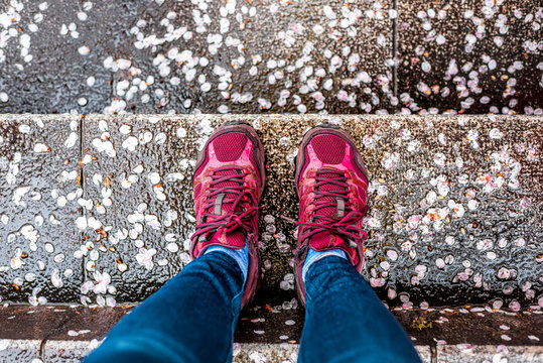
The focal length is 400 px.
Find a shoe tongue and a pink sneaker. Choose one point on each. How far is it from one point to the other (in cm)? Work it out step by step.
Shoe tongue: pixel (326, 211), depth: about 56.3 cm
Pink sneaker: pixel (231, 196), depth: about 57.1 cm
Difference across the image: about 13.9 cm
Depth difference = 57.1 - 56.3 = 0.8 cm
Straight-line distance = sqrt(difference across the image^2 + depth difference^2) = sqrt(13.9^2 + 0.8^2) = 13.9 cm
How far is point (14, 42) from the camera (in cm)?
65.8
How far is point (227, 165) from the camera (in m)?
0.581
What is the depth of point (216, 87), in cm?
64.2
